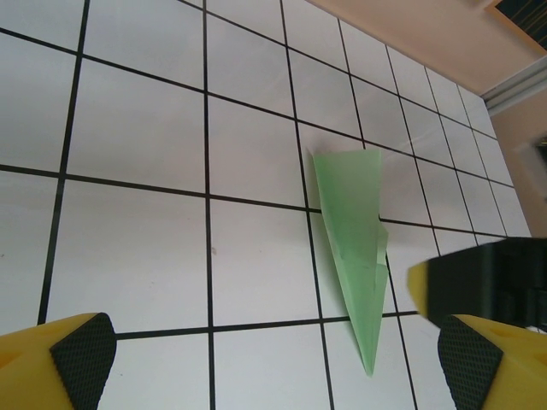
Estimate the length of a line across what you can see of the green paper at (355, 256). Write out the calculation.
Real span: about 21.0 cm
Edges: (346, 152), (365, 372)
Apparent span = sqrt((365 - 346)^2 + (372 - 152)^2) = 221 px
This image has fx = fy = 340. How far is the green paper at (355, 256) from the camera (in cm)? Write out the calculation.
Depth = focal length * real span / apparent span = 340 * 21.0 / 221 = 32.3 cm
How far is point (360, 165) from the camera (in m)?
0.349
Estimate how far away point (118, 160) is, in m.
0.239
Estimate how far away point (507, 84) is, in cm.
69.7
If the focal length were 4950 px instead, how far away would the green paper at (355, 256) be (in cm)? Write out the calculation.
Depth = focal length * real span / apparent span = 4950 * 21.0 / 221 = 470.4 cm
